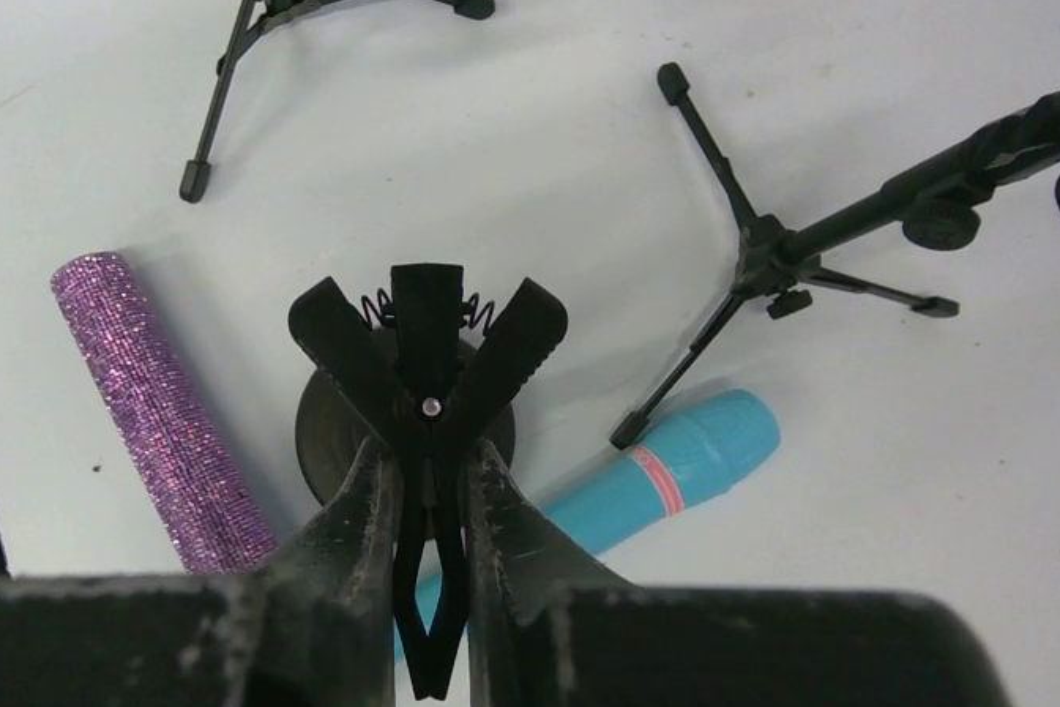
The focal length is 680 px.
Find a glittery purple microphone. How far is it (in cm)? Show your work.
Location: (216, 526)
Opposite edges: (120, 434), (196, 396)
Size in the image = sqrt((196 - 120)^2 + (434 - 396)^2) = 85 px
Real size: about 3.7 cm
Distance = focal length * real size / size in the image = 680 * 3.7 / 85 = 29.6 cm
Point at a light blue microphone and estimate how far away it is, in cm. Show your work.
Location: (718, 439)
Opposite edges: (642, 440), (689, 506)
Size in the image = sqrt((689 - 642)^2 + (506 - 440)^2) = 81 px
Real size: about 3.8 cm
Distance = focal length * real size / size in the image = 680 * 3.8 / 81 = 31.9 cm
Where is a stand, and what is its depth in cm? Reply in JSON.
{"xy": [1043, 136], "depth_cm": 19.3}
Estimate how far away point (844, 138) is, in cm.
39.5
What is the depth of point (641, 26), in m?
0.39
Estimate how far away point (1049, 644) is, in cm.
37.3
